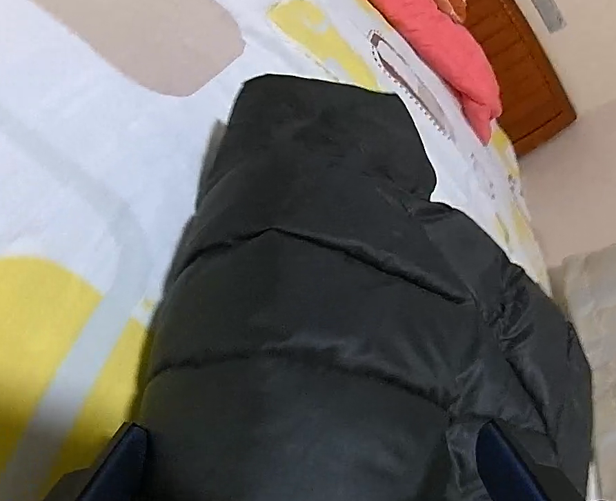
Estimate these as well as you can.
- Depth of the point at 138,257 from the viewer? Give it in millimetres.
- about 161 mm
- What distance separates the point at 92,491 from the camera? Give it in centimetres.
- about 7.0 cm
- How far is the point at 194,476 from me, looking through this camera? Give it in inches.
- about 3.4 in
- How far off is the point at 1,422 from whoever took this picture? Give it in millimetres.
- about 93 mm
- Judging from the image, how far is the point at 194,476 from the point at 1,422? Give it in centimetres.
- about 6.6 cm
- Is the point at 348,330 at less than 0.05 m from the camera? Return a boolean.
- false
